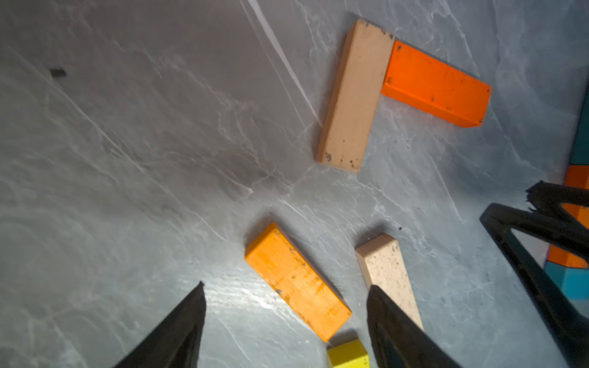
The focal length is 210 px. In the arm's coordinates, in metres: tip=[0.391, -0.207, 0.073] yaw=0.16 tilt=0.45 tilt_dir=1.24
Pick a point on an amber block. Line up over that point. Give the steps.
Amber block: pixel (296, 280)
Where the gripper would land: (274, 258)
Error right in the picture ≈ 0.015 m
Error up in the picture ≈ -0.016 m
Picture right, in the arm's axes = (cos(yaw), sin(yaw)) = (cos(0.16), sin(0.16)) = (0.987, 0.159)
Picture up, in the arm's axes = (-sin(yaw), cos(yaw)) = (-0.159, 0.987)
Move = error right * picture right + error up * picture up = 0.015 * (0.987, 0.159) + (-0.016) * (-0.159, 0.987) = (0.017, -0.013) m
Target = tip + move = (0.391, -0.207) + (0.017, -0.013) = (0.408, -0.220) m
Distance to move = sqrt(0.017^2 + (-0.013)^2) = 0.021 m
Lined up already (within 0.02 m)? 0.021 >= 0.02, so no
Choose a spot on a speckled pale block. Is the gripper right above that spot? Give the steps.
Speckled pale block: pixel (386, 274)
Where the gripper would land: (274, 258)
Error right in the picture ≈ 0.084 m
Error up in the picture ≈ -0.019 m
Picture right, in the arm's axes = (cos(yaw), sin(yaw)) = (cos(0.16), sin(0.16)) = (0.987, 0.159)
Picture up, in the arm's axes = (-sin(yaw), cos(yaw)) = (-0.159, 0.987)
Move = error right * picture right + error up * picture up = 0.084 * (0.987, 0.159) + (-0.019) * (-0.159, 0.987) = (0.086, -0.005) m
Target = tip + move = (0.391, -0.207) + (0.086, -0.005) = (0.477, -0.212) m
Distance to move = sqrt(0.086^2 + (-0.005)^2) = 0.086 m
Lined up (within 0.02 m)? 0.086 >= 0.02, so no
